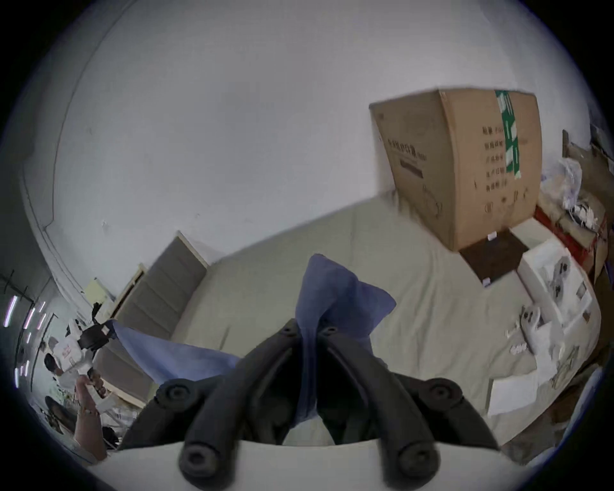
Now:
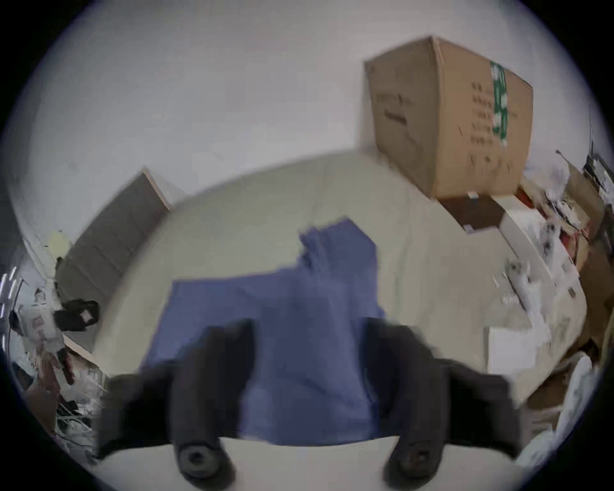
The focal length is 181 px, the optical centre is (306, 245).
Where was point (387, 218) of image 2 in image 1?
[412, 284]
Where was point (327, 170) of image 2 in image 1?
[354, 228]
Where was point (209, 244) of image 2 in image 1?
[257, 314]
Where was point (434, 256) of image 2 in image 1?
[453, 318]
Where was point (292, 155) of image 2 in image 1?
[318, 211]
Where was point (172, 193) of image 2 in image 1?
[210, 255]
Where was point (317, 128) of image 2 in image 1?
[337, 182]
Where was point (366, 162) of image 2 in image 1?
[389, 214]
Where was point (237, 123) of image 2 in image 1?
[261, 187]
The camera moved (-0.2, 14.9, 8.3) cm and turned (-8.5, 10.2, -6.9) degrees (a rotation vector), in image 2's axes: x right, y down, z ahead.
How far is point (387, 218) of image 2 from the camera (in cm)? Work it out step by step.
In image 1: (412, 284)
Lens distortion: too large to triangulate
Depth by eye: about 47.0 cm
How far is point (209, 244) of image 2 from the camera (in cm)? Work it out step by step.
In image 1: (257, 314)
Lens distortion: too large to triangulate
Depth by eye: about 58.9 cm
